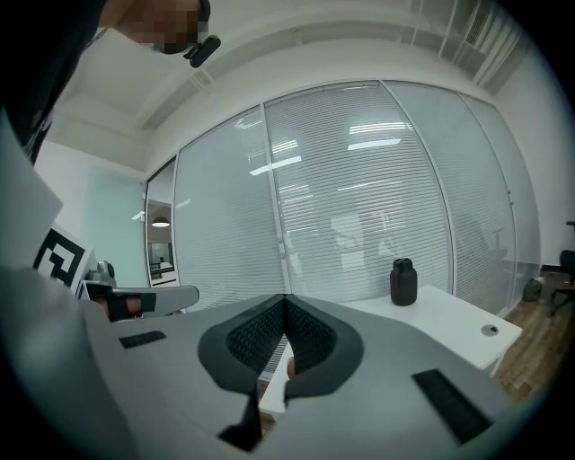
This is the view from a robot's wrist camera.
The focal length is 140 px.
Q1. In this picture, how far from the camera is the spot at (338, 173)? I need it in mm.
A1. It's about 754 mm away.

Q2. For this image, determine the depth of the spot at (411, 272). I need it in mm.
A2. Roughly 469 mm.

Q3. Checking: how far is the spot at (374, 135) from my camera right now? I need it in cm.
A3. I'd say 69.4 cm.

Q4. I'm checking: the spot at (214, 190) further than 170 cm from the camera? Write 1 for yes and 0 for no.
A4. 0

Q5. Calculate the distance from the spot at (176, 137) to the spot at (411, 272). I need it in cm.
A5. 273.0 cm

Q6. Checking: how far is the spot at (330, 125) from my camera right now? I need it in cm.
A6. 78.5 cm from the camera.

